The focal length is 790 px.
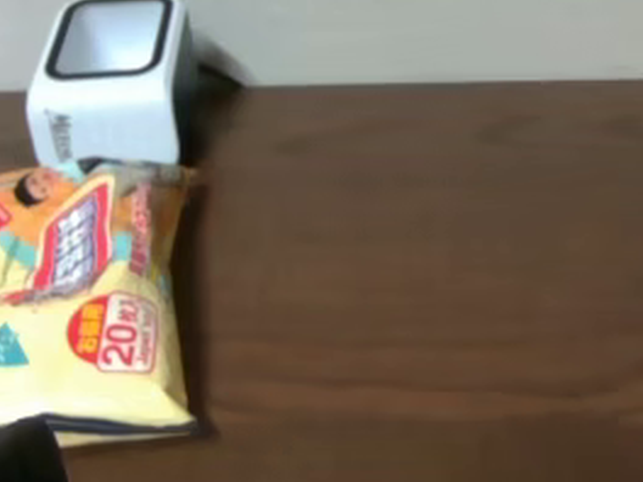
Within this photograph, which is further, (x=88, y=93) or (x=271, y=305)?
(x=88, y=93)

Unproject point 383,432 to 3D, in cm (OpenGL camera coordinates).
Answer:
(2.6, -7.5, -31.5)

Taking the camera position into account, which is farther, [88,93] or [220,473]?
[88,93]

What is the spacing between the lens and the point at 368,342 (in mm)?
361

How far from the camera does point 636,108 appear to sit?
527 mm

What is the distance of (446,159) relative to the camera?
0.498 metres

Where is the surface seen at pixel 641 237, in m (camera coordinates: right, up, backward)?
(0.170, 0.001, -0.398)

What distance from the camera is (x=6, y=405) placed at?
0.308 meters

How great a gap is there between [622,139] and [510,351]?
0.220 m

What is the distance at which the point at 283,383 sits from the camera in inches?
13.73

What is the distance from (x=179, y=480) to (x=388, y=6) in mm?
391

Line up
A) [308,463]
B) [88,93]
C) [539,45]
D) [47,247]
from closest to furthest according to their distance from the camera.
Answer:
[308,463] < [47,247] < [88,93] < [539,45]

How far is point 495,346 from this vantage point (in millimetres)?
347

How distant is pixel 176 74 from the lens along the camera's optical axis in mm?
518

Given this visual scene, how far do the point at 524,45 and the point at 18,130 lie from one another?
0.374 m

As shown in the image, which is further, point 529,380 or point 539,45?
point 539,45

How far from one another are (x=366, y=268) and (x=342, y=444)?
0.382 feet

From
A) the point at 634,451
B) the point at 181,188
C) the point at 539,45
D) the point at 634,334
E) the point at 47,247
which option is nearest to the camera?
the point at 634,451

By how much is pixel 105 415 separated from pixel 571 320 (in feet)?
0.651

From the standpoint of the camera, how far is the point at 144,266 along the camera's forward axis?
36.1 centimetres

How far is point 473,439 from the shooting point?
30.5cm

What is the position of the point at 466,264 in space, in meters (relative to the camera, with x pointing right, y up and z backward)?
(0.075, -0.012, -0.401)

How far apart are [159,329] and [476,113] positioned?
30.2 centimetres
